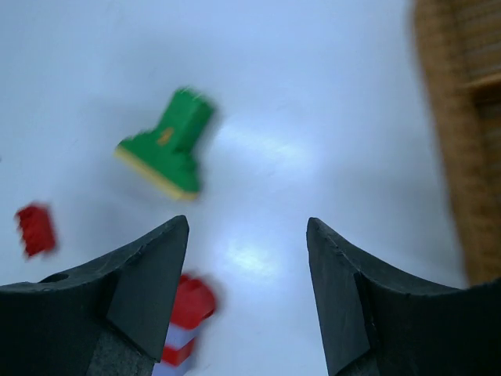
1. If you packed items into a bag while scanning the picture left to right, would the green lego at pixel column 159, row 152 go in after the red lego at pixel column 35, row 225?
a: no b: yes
b: yes
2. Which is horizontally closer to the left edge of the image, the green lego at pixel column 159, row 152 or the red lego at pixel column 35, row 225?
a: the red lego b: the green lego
a: the red lego
